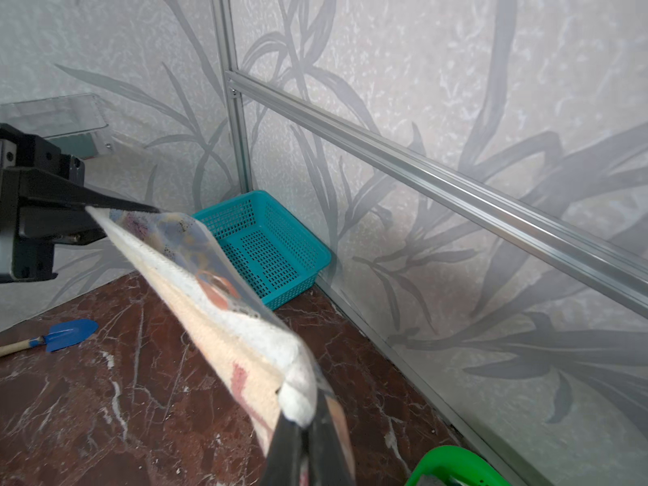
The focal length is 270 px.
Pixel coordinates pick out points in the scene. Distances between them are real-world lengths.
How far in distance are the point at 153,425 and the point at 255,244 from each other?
0.462 m

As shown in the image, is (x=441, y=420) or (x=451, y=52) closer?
(x=451, y=52)

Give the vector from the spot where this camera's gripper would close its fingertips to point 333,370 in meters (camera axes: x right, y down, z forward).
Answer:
(0.026, 0.197, 0.476)

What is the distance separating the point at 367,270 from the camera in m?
0.604

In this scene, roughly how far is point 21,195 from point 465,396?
2.135 ft

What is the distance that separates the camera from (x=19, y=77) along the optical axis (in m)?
0.449

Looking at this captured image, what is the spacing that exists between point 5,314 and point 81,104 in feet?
1.751

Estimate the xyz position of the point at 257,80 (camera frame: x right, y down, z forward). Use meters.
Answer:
(-0.150, -0.339, 0.601)

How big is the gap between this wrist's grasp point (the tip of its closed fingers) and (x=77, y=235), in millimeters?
231

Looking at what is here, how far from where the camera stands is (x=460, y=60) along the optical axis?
1.054 feet

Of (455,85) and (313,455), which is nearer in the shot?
(313,455)

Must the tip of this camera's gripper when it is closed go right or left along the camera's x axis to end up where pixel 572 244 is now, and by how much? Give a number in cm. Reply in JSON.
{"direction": "right", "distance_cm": 24.7}

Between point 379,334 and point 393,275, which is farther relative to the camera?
point 379,334

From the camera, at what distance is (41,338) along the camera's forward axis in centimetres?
54.5

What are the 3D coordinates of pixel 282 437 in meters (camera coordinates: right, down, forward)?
(-0.011, 0.047, 0.070)

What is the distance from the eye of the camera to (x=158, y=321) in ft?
2.013

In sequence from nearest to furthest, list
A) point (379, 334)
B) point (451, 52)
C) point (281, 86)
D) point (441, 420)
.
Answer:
point (451, 52)
point (441, 420)
point (281, 86)
point (379, 334)

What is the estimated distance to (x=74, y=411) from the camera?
47.5 centimetres

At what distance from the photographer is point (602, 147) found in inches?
10.60

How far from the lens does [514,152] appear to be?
1.047 feet

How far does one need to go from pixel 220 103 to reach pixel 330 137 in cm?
41.2

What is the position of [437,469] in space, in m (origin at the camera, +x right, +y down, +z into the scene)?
(0.158, 0.299, 0.399)

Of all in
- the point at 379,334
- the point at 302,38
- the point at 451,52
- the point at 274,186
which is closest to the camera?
the point at 451,52

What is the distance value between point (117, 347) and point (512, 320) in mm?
740

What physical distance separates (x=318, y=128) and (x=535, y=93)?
0.968 feet

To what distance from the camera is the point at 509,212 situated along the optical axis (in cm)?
31.5

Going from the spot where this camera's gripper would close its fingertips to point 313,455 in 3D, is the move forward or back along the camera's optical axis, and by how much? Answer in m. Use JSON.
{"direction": "back", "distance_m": 0.028}
